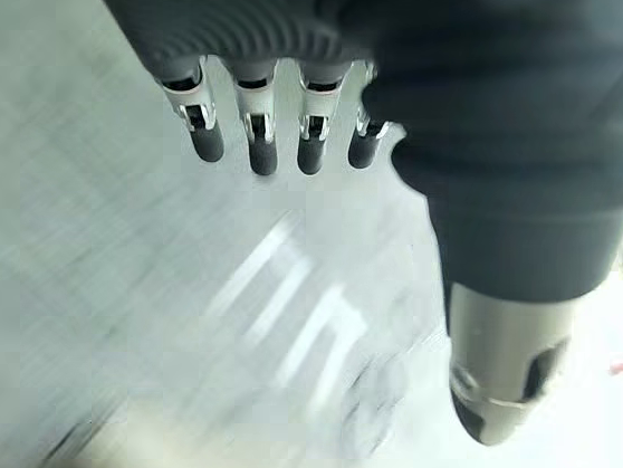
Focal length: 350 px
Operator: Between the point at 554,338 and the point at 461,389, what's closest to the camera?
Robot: The point at 554,338
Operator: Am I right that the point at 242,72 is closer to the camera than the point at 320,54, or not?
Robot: No
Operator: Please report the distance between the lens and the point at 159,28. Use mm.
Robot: 84 mm
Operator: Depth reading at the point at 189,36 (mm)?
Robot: 83 mm
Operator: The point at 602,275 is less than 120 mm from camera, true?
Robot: Yes
